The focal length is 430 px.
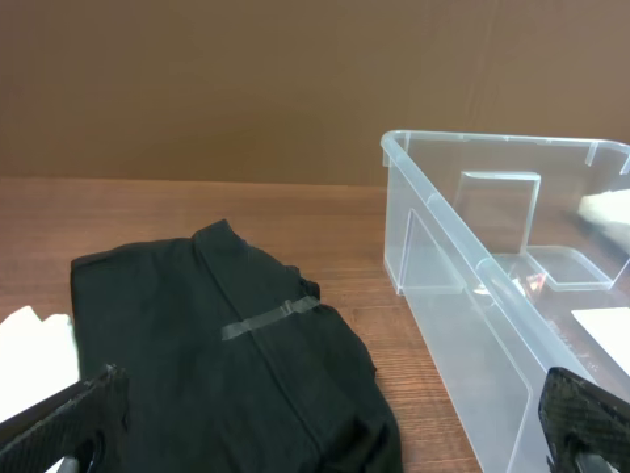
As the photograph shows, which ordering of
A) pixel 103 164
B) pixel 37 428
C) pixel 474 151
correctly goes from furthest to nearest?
1. pixel 103 164
2. pixel 474 151
3. pixel 37 428

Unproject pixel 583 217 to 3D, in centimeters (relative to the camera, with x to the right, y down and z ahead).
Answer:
(30.9, -2.2, 47.0)

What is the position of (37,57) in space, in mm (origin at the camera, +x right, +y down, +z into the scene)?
(-327, -212, 519)

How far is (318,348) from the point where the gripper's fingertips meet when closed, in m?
0.193

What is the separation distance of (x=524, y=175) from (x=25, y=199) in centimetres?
58.3

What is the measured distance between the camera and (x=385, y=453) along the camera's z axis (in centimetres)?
24.4

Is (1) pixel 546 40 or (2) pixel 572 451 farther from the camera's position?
(1) pixel 546 40

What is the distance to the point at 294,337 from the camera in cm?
28.8

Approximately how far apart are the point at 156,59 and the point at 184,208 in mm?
183

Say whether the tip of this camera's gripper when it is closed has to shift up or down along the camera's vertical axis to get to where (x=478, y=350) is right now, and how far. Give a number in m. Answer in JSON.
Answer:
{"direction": "down", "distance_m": 0.033}

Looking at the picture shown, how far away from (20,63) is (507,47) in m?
0.600

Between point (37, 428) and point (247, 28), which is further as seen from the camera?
point (247, 28)

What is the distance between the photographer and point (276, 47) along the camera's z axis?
1.723 ft

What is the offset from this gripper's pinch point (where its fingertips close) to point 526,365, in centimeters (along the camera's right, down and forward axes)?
(8.9, 2.3, 8.6)

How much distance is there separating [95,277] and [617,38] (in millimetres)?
669

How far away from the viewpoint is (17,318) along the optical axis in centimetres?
31.5

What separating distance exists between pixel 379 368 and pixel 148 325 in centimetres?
17.2

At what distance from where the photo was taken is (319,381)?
0.262 metres

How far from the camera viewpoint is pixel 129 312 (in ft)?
1.010

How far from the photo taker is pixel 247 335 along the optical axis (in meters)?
0.288

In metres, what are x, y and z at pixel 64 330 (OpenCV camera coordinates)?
(-0.170, 0.064, 0.298)

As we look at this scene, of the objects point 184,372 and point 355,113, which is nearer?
point 184,372

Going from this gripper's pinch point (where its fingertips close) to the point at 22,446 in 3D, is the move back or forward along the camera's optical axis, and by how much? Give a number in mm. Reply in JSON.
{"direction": "back", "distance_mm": 28}

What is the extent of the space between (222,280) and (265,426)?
129 millimetres

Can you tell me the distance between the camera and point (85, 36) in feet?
1.674

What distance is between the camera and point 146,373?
0.266 m

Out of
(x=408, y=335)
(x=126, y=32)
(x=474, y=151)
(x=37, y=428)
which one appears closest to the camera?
(x=37, y=428)
